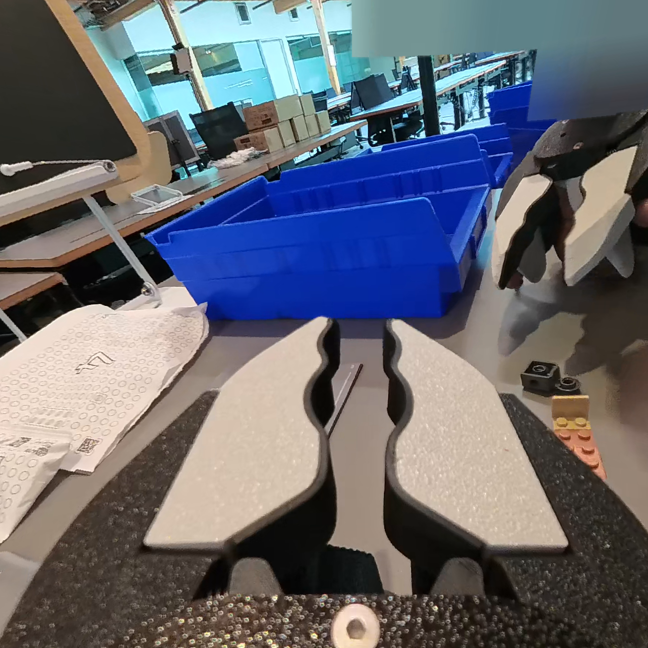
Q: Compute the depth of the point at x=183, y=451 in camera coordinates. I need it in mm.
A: About 79 mm.
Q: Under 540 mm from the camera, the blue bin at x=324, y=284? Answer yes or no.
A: Yes.
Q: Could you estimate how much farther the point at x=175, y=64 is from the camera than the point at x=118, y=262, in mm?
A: About 3528 mm.
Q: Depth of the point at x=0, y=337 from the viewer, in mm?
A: About 1403 mm.
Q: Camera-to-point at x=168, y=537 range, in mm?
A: About 62 mm.
